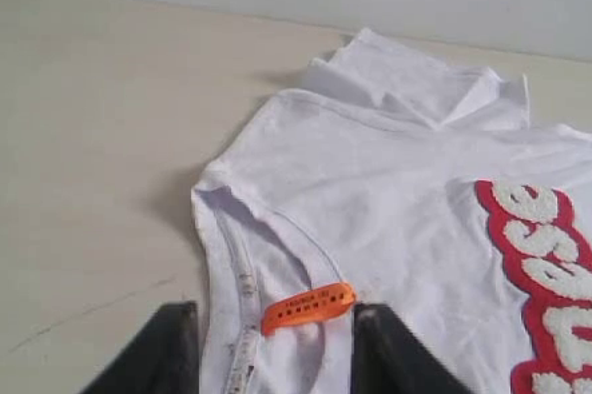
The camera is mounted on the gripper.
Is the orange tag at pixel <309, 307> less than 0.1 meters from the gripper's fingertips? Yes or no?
no
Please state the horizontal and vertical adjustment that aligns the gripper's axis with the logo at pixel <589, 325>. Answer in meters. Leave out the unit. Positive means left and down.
(-0.175, 0.136)
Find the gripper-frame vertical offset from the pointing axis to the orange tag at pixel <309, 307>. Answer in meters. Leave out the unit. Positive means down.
0.110
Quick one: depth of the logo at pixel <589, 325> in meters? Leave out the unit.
0.370
